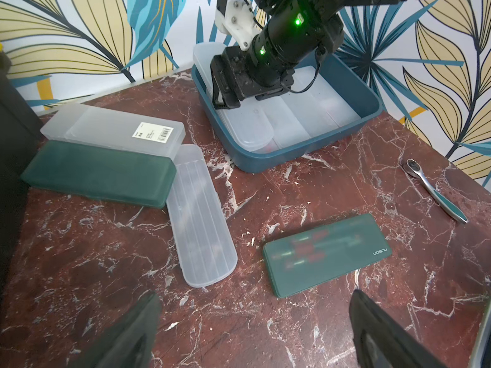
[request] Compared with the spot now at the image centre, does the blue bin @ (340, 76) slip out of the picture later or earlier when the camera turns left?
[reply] Earlier
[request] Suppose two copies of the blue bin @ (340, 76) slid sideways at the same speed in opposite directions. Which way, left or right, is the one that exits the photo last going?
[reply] Left
